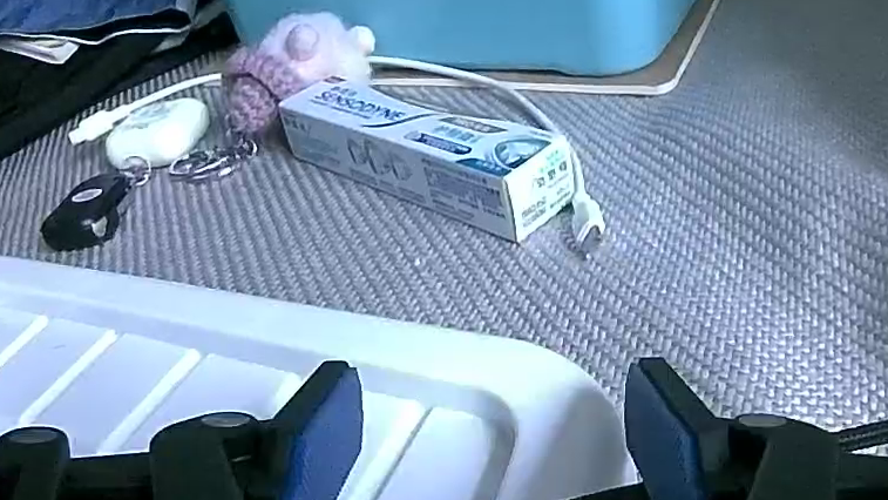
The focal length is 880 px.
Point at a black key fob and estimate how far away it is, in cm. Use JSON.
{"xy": [82, 220], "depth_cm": 30.7}
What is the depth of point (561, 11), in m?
0.343
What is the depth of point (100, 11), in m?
0.479
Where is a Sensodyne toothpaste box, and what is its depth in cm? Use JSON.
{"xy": [500, 177], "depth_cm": 25.6}
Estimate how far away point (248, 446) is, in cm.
9.1
